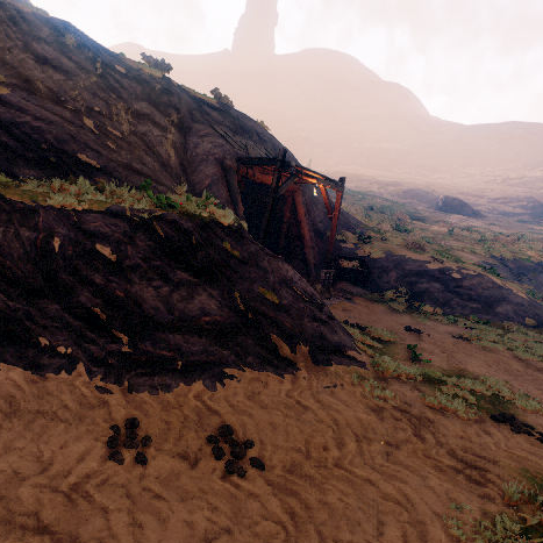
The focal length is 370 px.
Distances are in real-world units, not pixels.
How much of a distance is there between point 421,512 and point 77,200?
21.5ft

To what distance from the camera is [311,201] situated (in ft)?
67.2

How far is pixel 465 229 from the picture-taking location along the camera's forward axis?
38.7 m

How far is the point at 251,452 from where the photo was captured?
4.14 meters

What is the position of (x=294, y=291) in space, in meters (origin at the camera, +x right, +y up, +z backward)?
(0.48, -0.45, -8.04)

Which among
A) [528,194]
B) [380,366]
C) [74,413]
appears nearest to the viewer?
[74,413]

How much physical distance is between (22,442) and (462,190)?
86.9 metres

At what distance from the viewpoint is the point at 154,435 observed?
3.98m

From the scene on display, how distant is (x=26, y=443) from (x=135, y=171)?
319 inches

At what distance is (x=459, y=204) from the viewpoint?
2285 inches

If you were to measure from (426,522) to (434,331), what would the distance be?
10.2m

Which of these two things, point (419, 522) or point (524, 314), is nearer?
point (419, 522)

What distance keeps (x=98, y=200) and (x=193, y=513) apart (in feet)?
18.2

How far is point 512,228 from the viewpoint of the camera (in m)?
49.6

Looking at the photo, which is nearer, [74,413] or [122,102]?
[74,413]

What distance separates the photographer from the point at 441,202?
2352 inches

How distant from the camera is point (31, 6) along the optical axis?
1261cm

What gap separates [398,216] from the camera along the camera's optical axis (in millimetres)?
41372

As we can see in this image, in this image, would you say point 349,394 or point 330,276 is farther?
point 330,276

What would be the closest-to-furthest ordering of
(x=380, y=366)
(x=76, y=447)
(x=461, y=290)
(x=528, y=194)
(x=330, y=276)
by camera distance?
1. (x=76, y=447)
2. (x=380, y=366)
3. (x=330, y=276)
4. (x=461, y=290)
5. (x=528, y=194)

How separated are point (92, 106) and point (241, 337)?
9460 millimetres

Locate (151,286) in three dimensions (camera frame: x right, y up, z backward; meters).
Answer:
(-1.99, -0.26, -6.03)

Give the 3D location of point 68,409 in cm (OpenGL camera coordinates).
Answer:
(-224, -153, -386)
